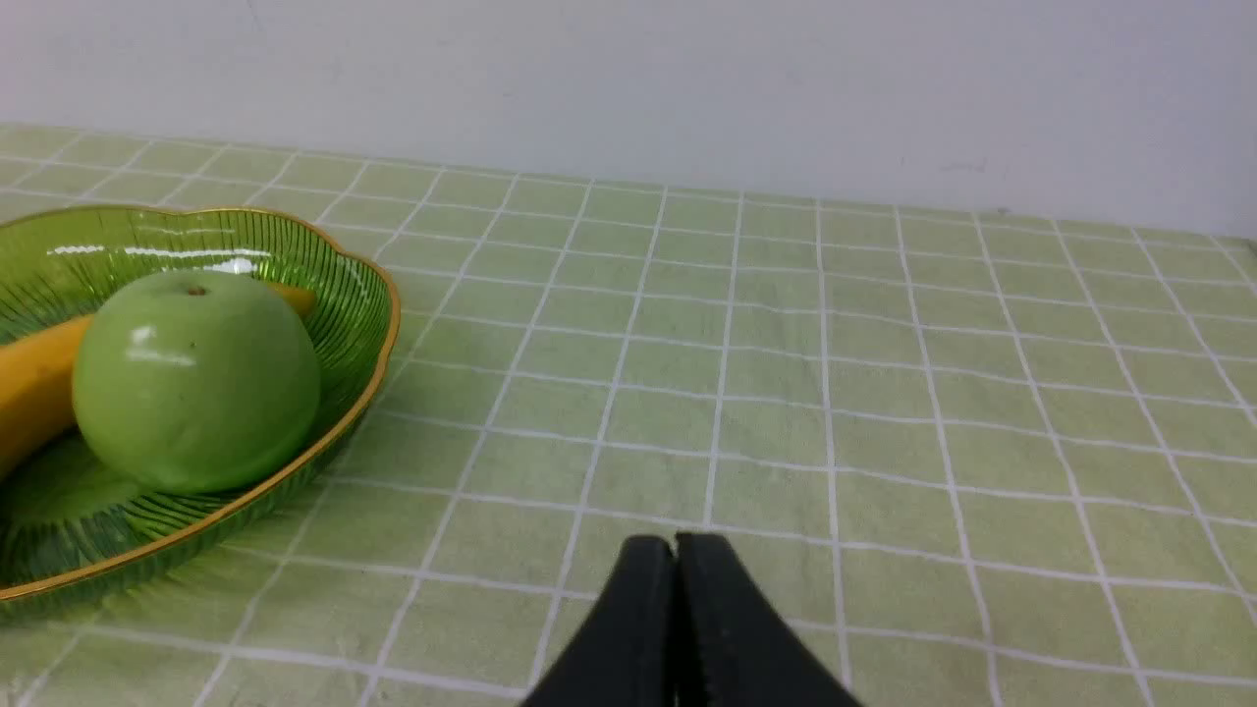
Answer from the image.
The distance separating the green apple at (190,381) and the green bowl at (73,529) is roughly 7 cm.
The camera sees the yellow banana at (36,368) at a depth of 32 cm.
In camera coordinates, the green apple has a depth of 28 cm.
